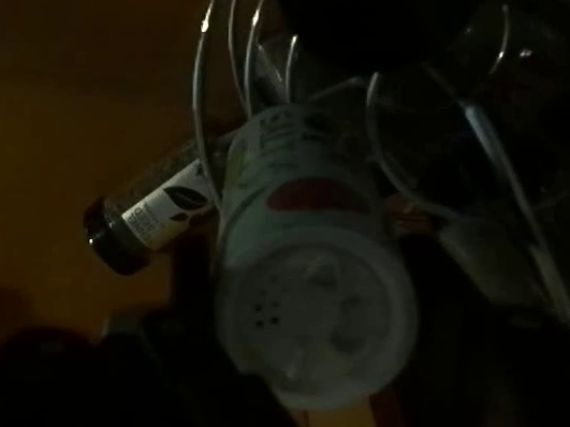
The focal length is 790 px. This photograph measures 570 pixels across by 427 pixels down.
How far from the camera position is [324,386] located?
0.164m

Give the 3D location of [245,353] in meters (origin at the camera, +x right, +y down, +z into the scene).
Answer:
(-0.008, 0.028, 0.161)

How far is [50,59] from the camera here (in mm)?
411

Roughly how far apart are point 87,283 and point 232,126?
13.4cm

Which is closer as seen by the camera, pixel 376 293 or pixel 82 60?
pixel 376 293

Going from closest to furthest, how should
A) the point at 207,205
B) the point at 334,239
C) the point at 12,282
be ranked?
the point at 334,239 < the point at 207,205 < the point at 12,282

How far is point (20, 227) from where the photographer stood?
450 millimetres

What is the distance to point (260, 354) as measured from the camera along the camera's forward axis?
162mm

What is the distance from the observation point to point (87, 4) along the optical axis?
40.0 cm

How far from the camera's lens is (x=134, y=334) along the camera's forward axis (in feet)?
0.412

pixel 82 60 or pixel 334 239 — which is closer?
pixel 334 239

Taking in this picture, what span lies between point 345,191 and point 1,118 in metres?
0.311

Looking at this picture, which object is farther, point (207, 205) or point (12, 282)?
point (12, 282)

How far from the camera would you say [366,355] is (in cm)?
16.2

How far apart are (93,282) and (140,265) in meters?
0.061

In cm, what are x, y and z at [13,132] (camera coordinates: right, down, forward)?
(-15.3, -4.6, 42.7)

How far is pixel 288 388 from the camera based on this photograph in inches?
6.46

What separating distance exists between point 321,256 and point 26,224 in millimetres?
334

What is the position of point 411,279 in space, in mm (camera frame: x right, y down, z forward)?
(24, 13, 161)

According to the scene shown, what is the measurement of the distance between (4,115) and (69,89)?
0.135ft

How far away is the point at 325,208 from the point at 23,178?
12.60 inches

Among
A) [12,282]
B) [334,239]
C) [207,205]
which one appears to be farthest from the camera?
[12,282]

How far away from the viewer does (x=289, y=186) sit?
0.170 m
